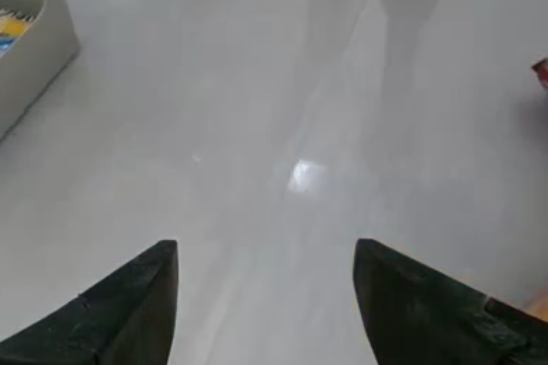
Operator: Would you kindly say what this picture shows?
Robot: It shows a gripper's two dark fingers over a shiny, pale grey surface, with a few objects partly visible at the edges.
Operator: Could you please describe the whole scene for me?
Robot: The view looks down on a mostly empty, glossy grey surface with a bright reflection near the middle. Two dark gripper fingers reach in from the bottom corners. Part of a grey container with colourful contents is at the top left, a bit of something red is at the right edge, and something orange-tan shows at the lower right.
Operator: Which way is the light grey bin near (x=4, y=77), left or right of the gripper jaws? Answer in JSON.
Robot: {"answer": "left"}
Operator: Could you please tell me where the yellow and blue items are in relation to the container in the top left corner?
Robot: The yellow and blue items are inside the grey container.
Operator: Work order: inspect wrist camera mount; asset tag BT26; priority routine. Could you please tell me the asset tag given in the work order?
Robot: BT26
